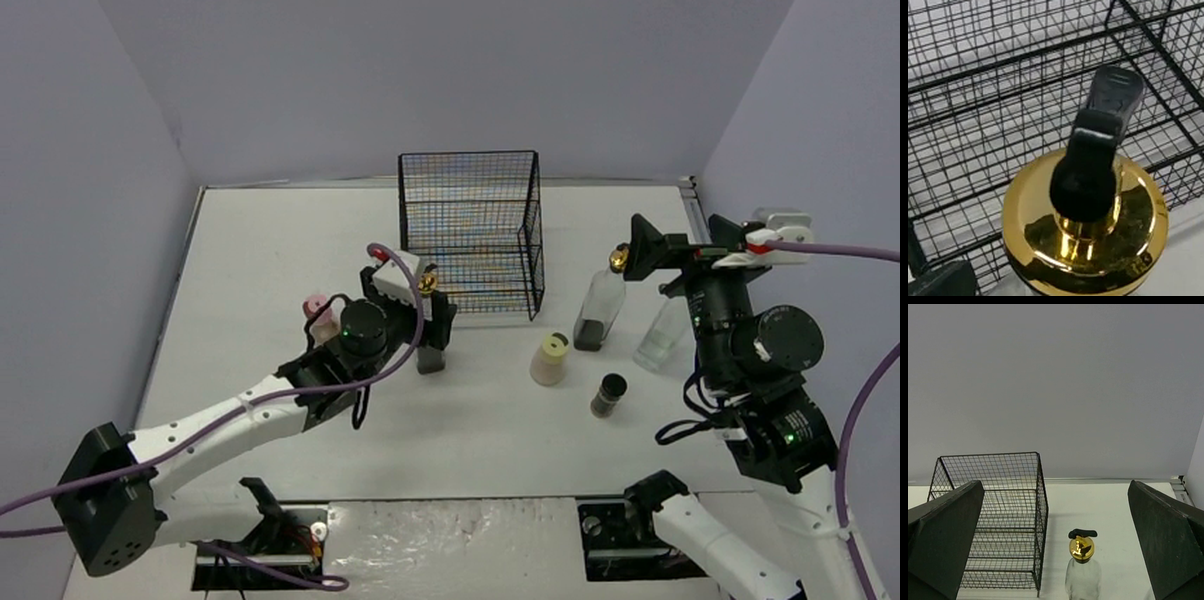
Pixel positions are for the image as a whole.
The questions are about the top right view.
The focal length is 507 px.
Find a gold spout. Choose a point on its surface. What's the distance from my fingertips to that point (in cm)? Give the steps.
Where the fingertips would meet: at (1103, 273), depth ~ 14.9 cm
Gold spout: at (1085, 221), depth ~ 7.7 cm
Forward = object depth - fingertip depth = 7.7 - 14.9 = -7.2 cm
Right of the fingertips ~ 0.0 cm
Down from the fingertips ~ -1.6 cm
Total distance = sqrt(forward**2 + right**2 + down**2) = sqrt((-7.2)**2 + 0.0**2 + (-1.6)**2) = 7.4 cm
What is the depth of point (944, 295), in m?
0.128
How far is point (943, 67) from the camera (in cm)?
45.0
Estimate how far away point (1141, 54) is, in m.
0.462
